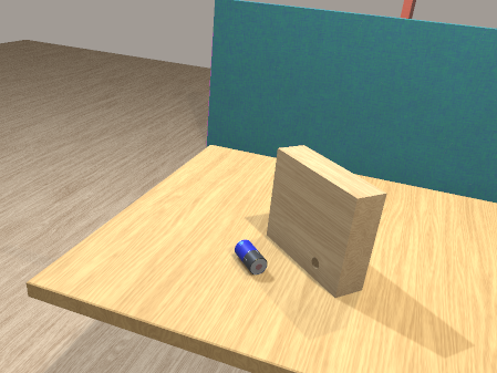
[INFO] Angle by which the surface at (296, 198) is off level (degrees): 90
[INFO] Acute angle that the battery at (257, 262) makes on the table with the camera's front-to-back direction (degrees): 28
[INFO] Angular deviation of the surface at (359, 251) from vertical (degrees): 0
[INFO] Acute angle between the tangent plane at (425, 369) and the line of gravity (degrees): 90
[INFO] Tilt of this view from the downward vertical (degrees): 66
